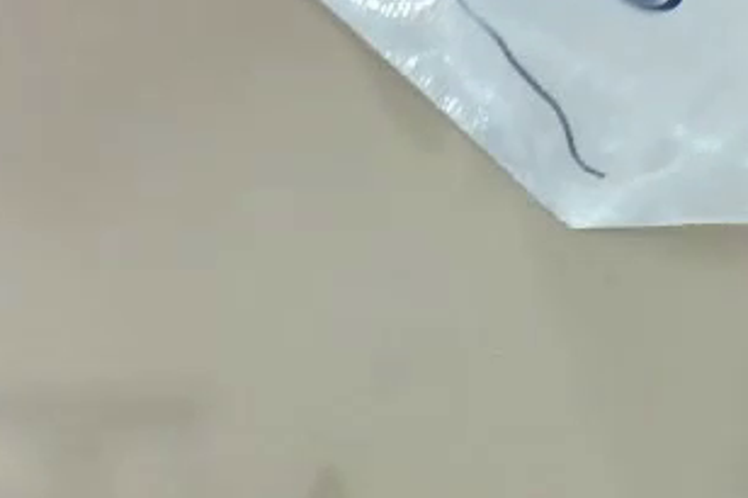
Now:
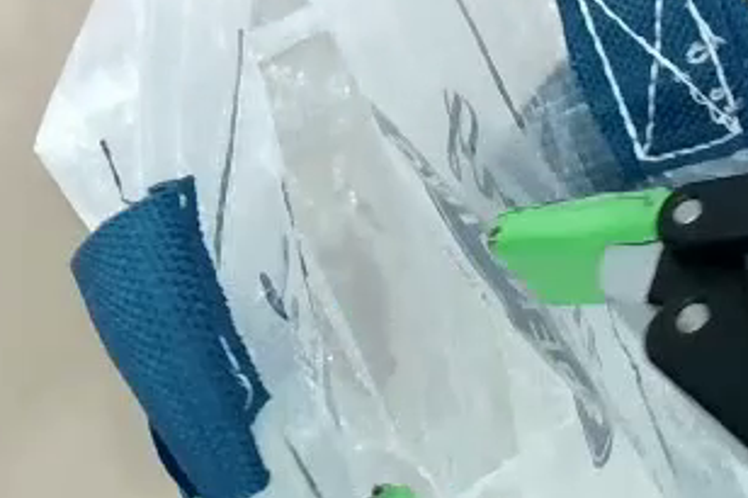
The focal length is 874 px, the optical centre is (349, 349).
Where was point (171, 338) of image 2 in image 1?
out of view
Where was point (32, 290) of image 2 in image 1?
out of view
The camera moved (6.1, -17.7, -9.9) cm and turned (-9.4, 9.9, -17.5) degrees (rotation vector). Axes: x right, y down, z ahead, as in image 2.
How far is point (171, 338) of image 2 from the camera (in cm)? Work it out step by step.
In image 1: out of view, so can't triangulate
Depth ≈ 12.0 cm
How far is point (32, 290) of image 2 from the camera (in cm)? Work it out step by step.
In image 1: out of view, so can't triangulate
Depth ≈ 36.2 cm
